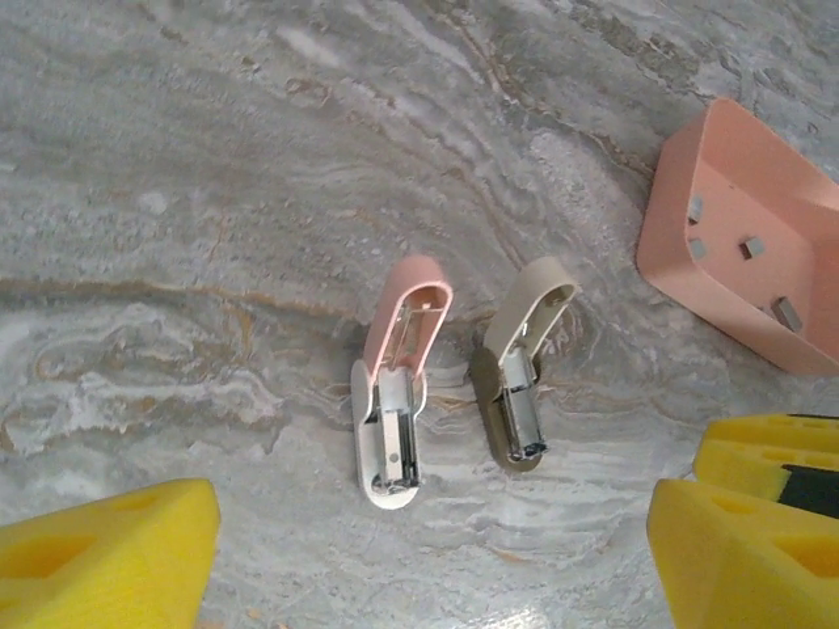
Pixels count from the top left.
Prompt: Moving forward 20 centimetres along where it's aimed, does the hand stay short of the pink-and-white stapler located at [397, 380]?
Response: No

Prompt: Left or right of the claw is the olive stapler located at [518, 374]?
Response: For the olive stapler located at [518, 374], it's right.

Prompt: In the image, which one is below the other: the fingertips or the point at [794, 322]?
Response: The fingertips appear below the point at [794, 322] in the image.

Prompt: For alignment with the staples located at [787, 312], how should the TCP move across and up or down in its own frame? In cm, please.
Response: The sideways and vertical offset from the gripper's axis to the staples located at [787, 312] is 26 centimetres right and 8 centimetres down.

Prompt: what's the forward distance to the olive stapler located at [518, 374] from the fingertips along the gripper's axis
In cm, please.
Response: It's 15 centimetres.

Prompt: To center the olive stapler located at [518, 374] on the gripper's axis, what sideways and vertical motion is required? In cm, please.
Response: To center the olive stapler located at [518, 374] on the tool axis, the gripper moves 4 centimetres right and 6 centimetres down.

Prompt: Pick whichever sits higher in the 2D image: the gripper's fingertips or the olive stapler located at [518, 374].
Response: The olive stapler located at [518, 374] is higher in the 2D image.

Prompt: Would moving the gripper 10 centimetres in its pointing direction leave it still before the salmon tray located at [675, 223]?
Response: Yes

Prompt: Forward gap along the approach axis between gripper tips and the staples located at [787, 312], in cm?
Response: The staples located at [787, 312] are 27 centimetres ahead.

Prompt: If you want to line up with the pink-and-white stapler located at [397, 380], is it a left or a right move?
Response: My answer: left.

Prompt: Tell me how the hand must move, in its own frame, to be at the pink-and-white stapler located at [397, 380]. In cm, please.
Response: Move the gripper 1 centimetre left, 5 centimetres down and 12 centimetres forward.

